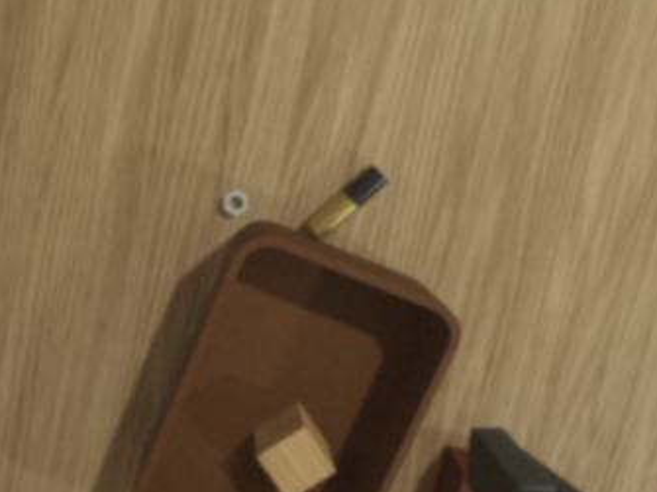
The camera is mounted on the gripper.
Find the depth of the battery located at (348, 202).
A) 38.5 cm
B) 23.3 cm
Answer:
A
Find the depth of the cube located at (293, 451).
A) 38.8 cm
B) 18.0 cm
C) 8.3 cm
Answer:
A
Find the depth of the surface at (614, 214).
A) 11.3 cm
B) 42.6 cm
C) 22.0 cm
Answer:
B
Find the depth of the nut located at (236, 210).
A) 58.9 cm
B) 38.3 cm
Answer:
B
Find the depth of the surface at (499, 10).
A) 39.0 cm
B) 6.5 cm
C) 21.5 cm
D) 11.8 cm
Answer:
A
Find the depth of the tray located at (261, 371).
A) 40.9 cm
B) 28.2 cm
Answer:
A
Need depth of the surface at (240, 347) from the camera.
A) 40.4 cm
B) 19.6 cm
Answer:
A
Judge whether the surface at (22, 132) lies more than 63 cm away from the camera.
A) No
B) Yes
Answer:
A
